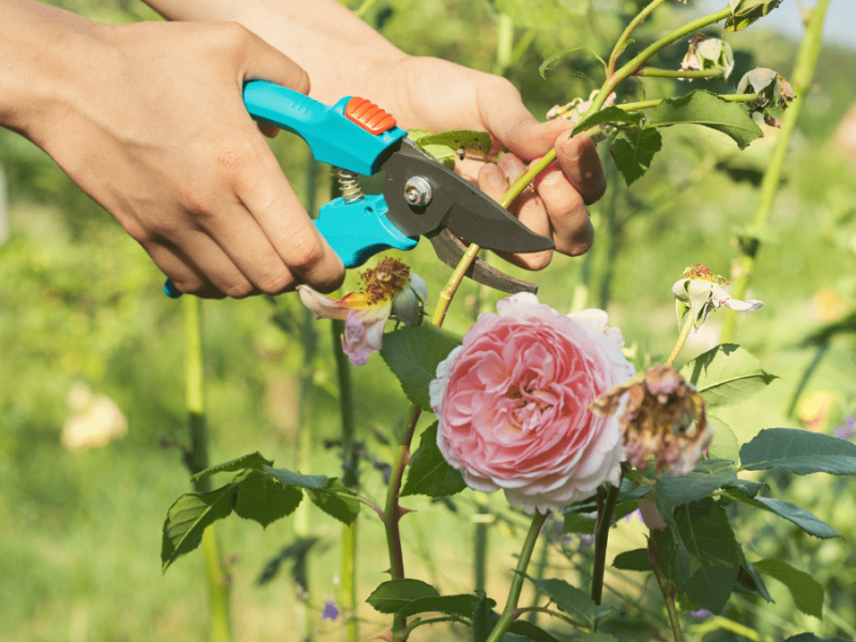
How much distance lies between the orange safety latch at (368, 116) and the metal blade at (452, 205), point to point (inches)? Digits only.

2.5

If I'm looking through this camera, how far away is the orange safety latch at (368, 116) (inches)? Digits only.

20.2

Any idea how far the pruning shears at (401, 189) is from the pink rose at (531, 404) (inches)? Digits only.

6.6

